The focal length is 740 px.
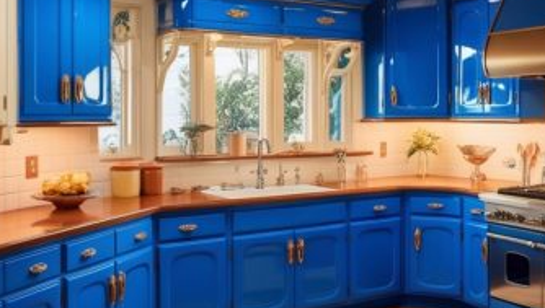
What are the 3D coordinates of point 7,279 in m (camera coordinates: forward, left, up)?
(3.09, 1.04, -0.50)

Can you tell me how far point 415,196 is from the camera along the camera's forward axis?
5.00 meters

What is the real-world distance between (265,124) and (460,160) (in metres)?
1.55

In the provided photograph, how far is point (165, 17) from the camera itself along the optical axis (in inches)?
186

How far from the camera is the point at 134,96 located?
476 centimetres

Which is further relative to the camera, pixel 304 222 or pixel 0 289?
pixel 304 222

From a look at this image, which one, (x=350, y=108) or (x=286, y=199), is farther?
(x=350, y=108)

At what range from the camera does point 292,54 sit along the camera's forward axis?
5379 mm

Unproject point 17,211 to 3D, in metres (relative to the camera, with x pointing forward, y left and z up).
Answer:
(4.06, 1.32, -0.30)

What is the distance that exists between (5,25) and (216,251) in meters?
1.68

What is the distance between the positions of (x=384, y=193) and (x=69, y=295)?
2.25 metres

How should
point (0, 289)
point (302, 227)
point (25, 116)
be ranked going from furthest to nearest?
1. point (302, 227)
2. point (25, 116)
3. point (0, 289)

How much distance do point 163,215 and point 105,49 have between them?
0.97 metres

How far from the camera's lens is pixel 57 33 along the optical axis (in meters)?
4.02

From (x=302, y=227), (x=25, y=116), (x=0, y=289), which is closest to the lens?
(x=0, y=289)

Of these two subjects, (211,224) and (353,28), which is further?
(353,28)

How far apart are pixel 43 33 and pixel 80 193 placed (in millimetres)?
841

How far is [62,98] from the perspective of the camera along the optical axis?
13.2 feet

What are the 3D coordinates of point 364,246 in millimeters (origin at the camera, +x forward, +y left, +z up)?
(4902, -613, -619)

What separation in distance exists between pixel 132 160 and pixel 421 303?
7.09ft

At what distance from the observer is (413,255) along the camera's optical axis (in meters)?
5.02

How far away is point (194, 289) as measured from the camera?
4328mm

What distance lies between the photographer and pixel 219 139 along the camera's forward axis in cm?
513
